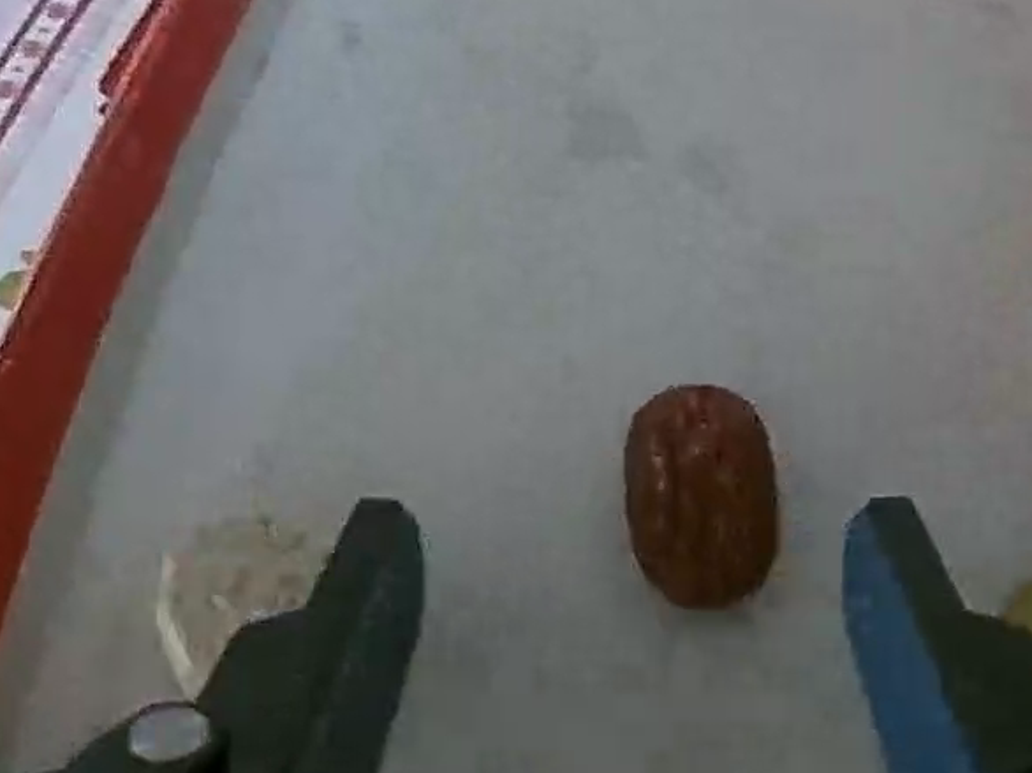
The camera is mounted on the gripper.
Q1. Ignoring the half of the frame that the brown date is in, which half remains to look at, right or left?
A1. Left.

Q2. If you read the photo like a line of Hebrew text, does the brown date come before or after the middle?
A2. Before.

